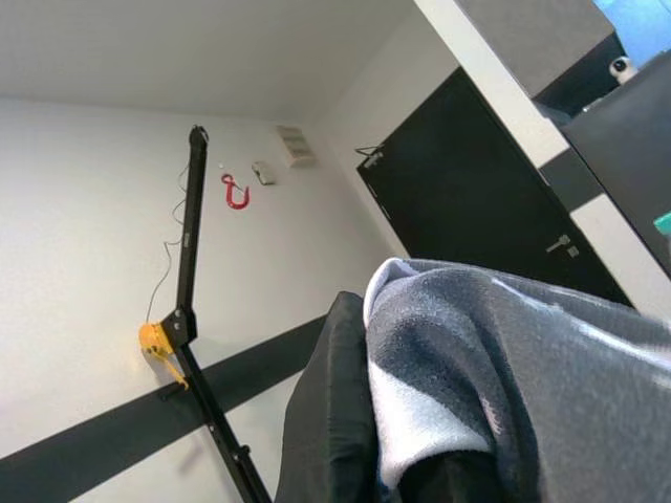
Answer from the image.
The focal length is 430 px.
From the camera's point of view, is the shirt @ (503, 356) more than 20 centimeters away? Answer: nope
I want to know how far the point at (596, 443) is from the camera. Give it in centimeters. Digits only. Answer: 6.0
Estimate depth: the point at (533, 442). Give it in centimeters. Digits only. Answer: 6.0
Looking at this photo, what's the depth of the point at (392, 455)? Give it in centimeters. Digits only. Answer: 6.0
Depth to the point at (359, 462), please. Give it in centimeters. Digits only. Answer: 6.2
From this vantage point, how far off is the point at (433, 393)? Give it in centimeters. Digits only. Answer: 6.4
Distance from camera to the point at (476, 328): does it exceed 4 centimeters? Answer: yep
